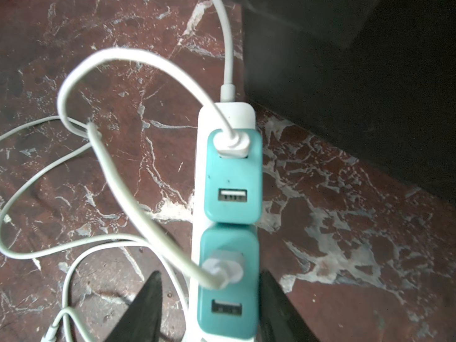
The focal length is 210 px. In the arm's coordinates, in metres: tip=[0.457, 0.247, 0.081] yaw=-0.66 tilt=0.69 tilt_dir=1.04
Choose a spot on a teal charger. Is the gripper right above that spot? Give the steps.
Teal charger: pixel (244, 288)
Spot straight below the gripper: (209, 281)
Gap right in the image ~ 0.016 m
Gap up in the image ~ 0.001 m
Image right, in the arm's axes = (cos(yaw), sin(yaw)) = (cos(-0.66), sin(-0.66)) = (0.790, -0.613)
Image up, in the arm's axes = (-sin(yaw), cos(yaw)) = (0.613, 0.790)
Move = gap right * image right + gap up * image up = 0.016 * (0.790, -0.613) + 0.001 * (0.613, 0.790) = (0.013, -0.009) m
Target = tip + move = (0.457, 0.247) + (0.013, -0.009) = (0.470, 0.238) m
Length of the move = sqrt(0.013**2 + (-0.009)**2) = 0.016 m
Lined up (within 0.02 m)? 0.016 < 0.02, so yes
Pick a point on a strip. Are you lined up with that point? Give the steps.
Strip: pixel (233, 113)
Spot straight below the gripper: (209, 281)
Gap right in the image ~ 0.013 m
Gap up in the image ~ 0.091 m
Image right, in the arm's axes = (cos(yaw), sin(yaw)) = (cos(-0.66), sin(-0.66)) = (0.790, -0.613)
Image up, in the arm's axes = (-sin(yaw), cos(yaw)) = (0.613, 0.790)
Move = gap right * image right + gap up * image up = 0.013 * (0.790, -0.613) + 0.091 * (0.613, 0.790) = (0.066, 0.064) m
Target = tip + move = (0.457, 0.247) + (0.066, 0.064) = (0.523, 0.311) m
Length of the move = sqrt(0.066**2 + 0.064**2) = 0.092 m
Lined up (within 0.02 m)? 0.092 >= 0.02, so no
